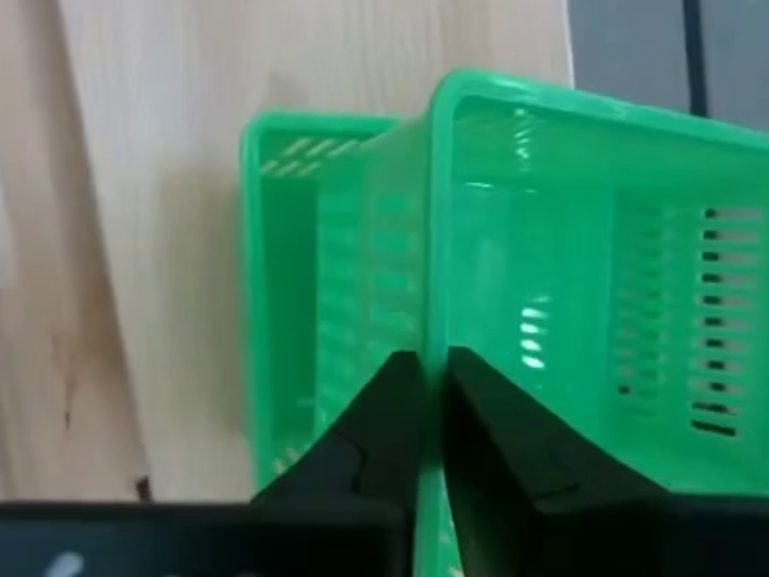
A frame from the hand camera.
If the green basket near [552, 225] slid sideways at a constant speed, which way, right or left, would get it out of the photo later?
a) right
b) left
b) left
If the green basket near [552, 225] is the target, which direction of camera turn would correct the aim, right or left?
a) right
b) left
a) right
